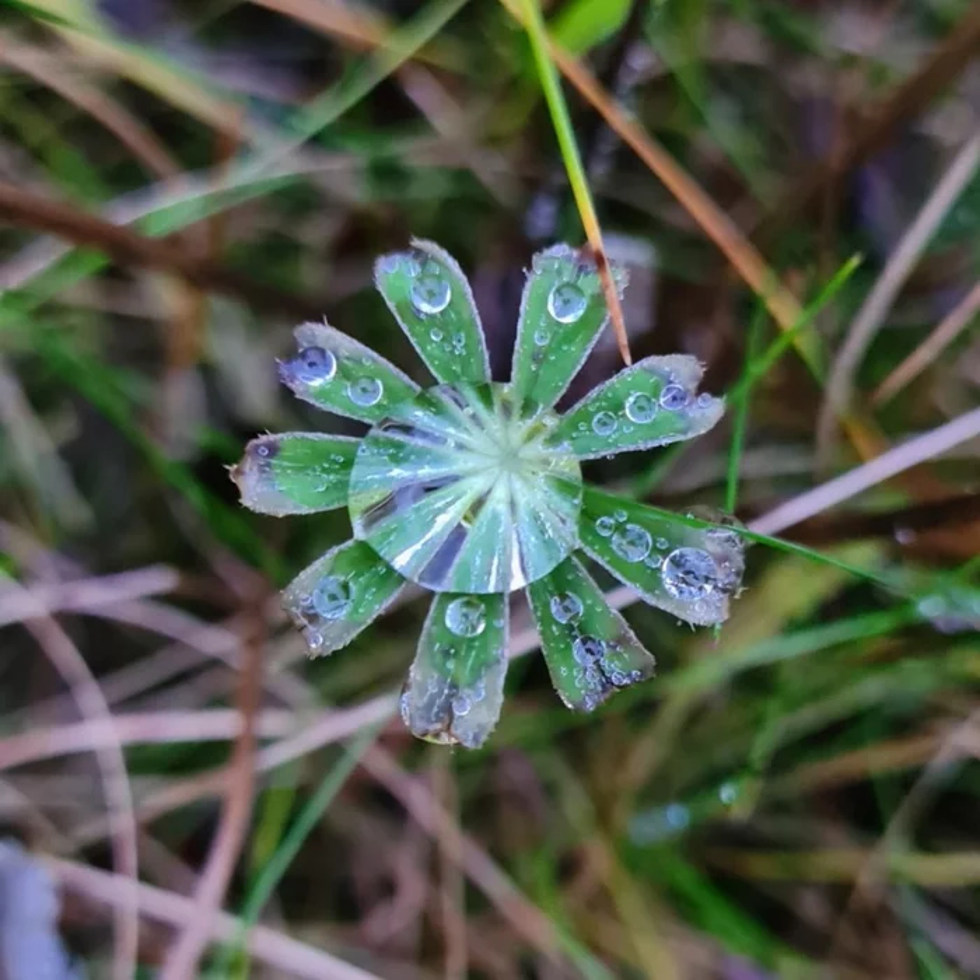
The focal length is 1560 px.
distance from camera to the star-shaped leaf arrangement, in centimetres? 6.7 centimetres or so.
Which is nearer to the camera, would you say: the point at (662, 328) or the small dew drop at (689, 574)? Going with the small dew drop at (689, 574).
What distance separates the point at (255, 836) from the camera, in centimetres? The point at (255, 836) sits about 10.0 centimetres away.
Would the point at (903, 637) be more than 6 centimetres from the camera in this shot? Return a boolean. True
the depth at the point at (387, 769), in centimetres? Somewhere near 10.0 centimetres.
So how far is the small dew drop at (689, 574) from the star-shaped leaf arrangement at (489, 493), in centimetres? They're about 0.9 centimetres apart.
